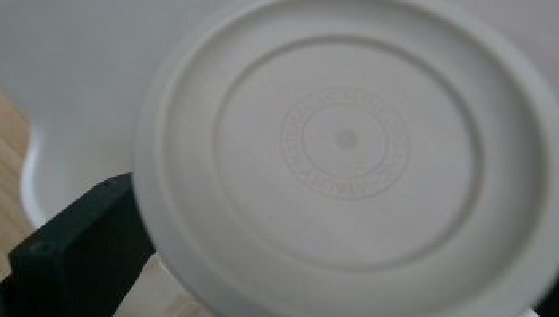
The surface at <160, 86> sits 6.7 cm from the camera.
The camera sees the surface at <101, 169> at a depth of 13.2 cm.
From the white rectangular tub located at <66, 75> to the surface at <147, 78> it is 2.8 cm.
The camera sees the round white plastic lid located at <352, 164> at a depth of 6.5 cm.
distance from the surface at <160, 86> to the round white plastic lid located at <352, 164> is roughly 4.0 cm
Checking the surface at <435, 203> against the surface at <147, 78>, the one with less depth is the surface at <435, 203>.
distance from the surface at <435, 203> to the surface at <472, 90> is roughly 2.5 cm
